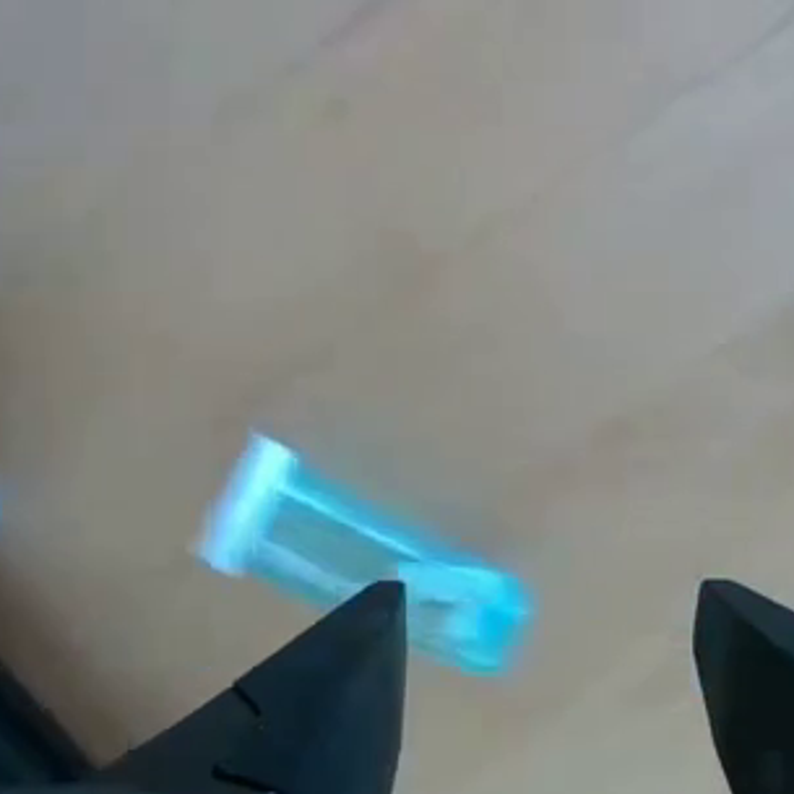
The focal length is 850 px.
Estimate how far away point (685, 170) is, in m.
0.17
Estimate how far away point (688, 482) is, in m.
0.19
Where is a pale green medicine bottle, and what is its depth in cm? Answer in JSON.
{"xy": [363, 558], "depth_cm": 18.5}
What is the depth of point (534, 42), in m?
0.16
